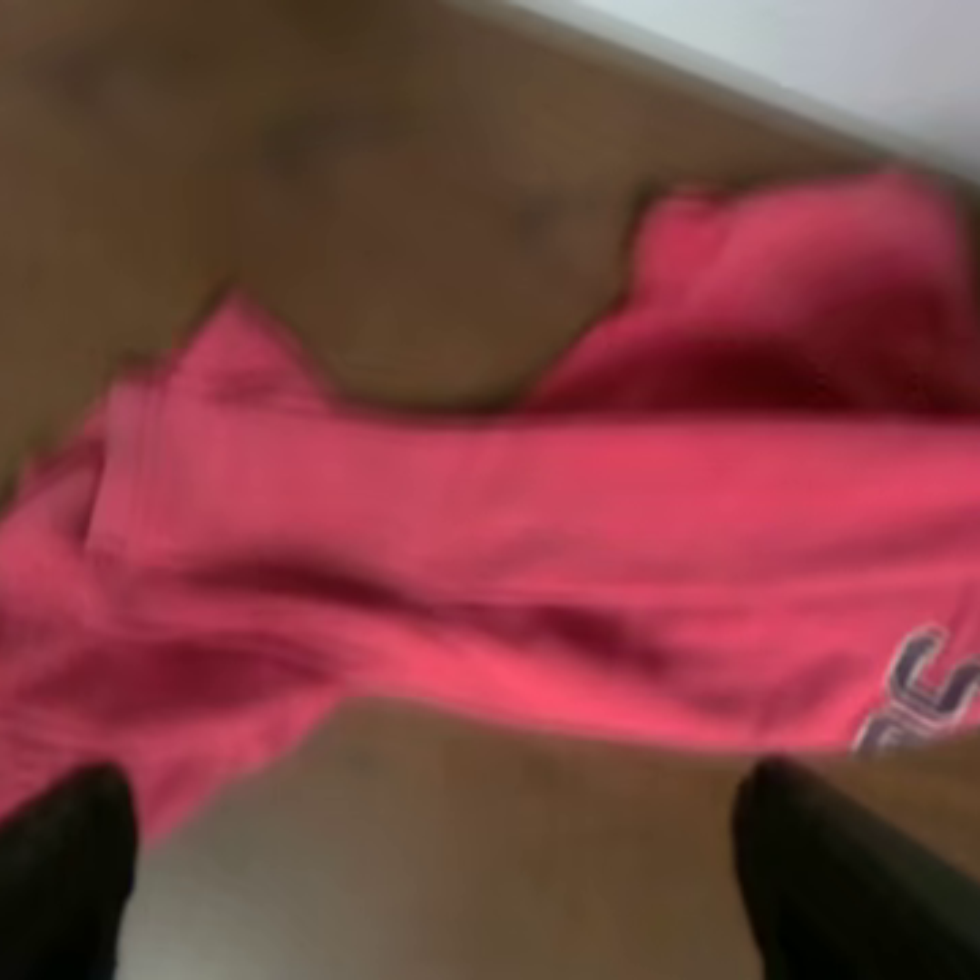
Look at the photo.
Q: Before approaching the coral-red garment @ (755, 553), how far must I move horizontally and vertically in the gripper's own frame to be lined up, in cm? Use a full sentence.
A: Move the gripper 14.1 cm to the right and 12.7 cm down.
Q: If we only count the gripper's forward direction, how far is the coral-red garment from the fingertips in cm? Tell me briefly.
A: Approx. 27.2 cm.
